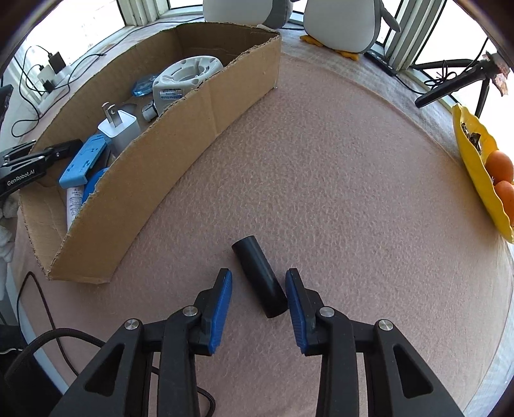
Edge to edge, how wide is the black cylinder at (257, 269)? Answer in a sentence.
The width across the black cylinder at (257, 269) works out to 0.015 m.
What's the spatial distance between the white charger plug at (120, 128) and the cardboard box at (93, 238)? Answer in a sentence.
Measured in 3D, the distance from the white charger plug at (120, 128) to the cardboard box at (93, 238) is 0.074 m.
